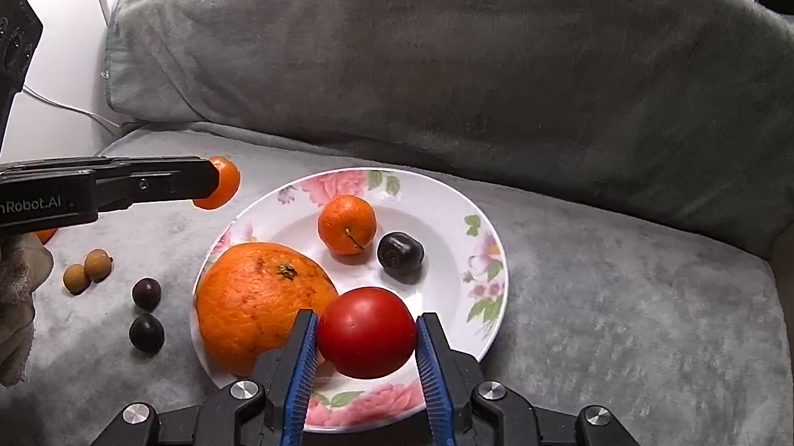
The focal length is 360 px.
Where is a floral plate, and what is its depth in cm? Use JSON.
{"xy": [488, 265], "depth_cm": 18.5}
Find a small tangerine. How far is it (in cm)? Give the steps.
Pixel: (346, 225)
Endpoints: (335, 256), (357, 196)
Size in the image = sqrt((357 - 335)^2 + (256 - 196)^2) = 64 px
Actual size: about 4.0 cm
Depth = focal length * actual size / size in the image = 360 * 4.0 / 64 = 22.5 cm
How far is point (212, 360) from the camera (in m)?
0.162
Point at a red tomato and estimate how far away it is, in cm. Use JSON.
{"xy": [365, 339], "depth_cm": 10.4}
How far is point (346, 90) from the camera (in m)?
0.281
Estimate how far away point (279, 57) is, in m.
0.287
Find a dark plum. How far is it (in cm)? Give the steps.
Pixel: (401, 254)
Endpoints: (379, 242), (421, 269)
Size in the image = sqrt((421 - 379)^2 + (269 - 242)^2) = 50 px
Actual size: about 2.9 cm
Depth = focal length * actual size / size in the image = 360 * 2.9 / 50 = 20.9 cm
